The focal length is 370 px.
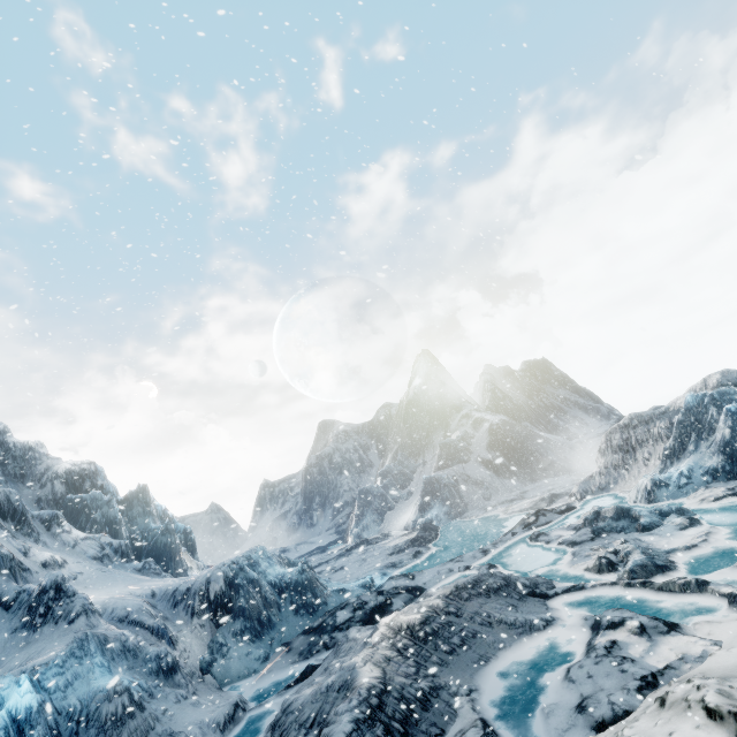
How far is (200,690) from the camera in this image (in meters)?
16.5

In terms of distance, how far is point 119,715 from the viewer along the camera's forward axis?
12375 millimetres

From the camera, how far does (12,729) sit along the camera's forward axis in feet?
38.0

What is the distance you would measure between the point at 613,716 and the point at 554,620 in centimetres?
539

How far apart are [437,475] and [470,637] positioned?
138 feet

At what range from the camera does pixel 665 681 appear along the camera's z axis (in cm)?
841

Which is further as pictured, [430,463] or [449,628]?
[430,463]

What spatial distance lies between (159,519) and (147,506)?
8.07 ft

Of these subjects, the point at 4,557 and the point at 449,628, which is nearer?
the point at 449,628

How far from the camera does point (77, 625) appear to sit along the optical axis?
1697 centimetres

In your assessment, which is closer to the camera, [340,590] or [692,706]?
[692,706]

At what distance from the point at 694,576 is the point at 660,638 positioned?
482cm

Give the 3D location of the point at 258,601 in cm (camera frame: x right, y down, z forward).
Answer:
(-657, 1394, 2203)

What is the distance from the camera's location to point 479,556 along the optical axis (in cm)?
2441

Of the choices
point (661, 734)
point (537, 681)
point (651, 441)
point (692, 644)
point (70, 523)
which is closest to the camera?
point (661, 734)

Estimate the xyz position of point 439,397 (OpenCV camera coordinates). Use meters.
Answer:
(15.06, 6.25, 78.38)

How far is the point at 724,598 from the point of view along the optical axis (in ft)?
35.3

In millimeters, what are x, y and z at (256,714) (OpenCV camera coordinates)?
(-4308, 13279, 14141)

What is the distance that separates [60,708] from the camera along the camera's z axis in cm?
1267

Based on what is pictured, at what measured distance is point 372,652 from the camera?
12.5 m

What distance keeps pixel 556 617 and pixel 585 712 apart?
5174 millimetres

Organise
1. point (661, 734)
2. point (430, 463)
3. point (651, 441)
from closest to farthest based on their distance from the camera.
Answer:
point (661, 734) → point (651, 441) → point (430, 463)

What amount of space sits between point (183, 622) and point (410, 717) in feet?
53.2
